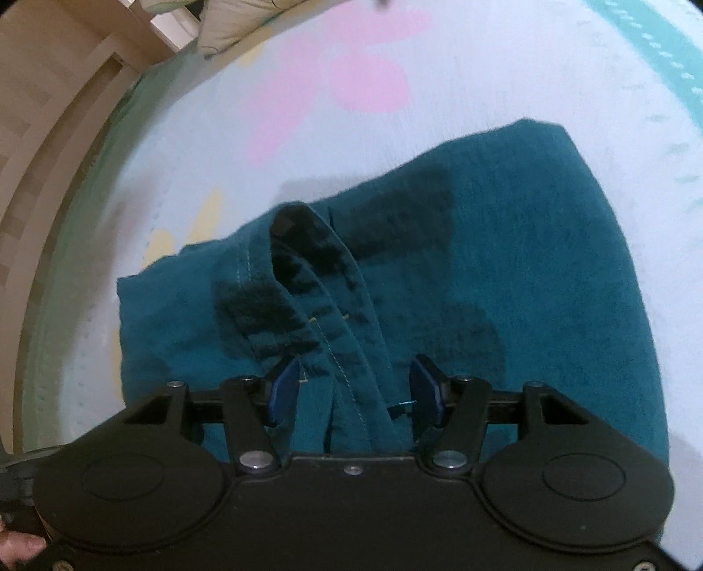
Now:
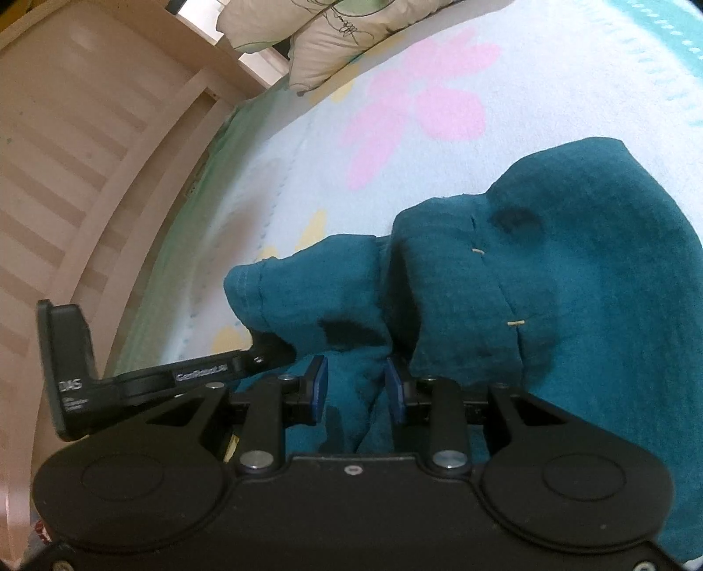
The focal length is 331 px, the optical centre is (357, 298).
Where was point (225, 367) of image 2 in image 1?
moved
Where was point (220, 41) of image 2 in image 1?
[133, 3]
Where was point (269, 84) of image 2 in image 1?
[178, 48]
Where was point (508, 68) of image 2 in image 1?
[439, 38]
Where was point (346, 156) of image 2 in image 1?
[247, 126]
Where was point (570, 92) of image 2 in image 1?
[509, 69]
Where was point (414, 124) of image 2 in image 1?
[325, 92]
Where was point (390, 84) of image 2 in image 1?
[303, 48]
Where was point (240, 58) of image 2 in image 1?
[152, 21]
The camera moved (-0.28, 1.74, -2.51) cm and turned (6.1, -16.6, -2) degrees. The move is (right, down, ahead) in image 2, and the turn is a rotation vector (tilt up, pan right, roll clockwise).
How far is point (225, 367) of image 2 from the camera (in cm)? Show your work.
Same point in image 1: it moved, so can't triangulate
Depth by eye ≈ 17.8 cm
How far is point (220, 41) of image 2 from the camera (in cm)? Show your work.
Same point in image 1: (133, 3)
Lens distortion: too large to triangulate
Depth by eye ≈ 80.8 cm
